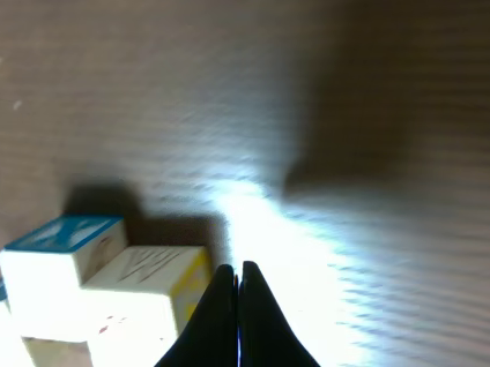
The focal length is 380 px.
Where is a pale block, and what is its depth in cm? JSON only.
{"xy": [53, 259], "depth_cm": 11.4}
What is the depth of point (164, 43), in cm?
11.8
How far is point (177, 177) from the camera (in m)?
0.128
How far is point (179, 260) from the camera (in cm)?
12.4
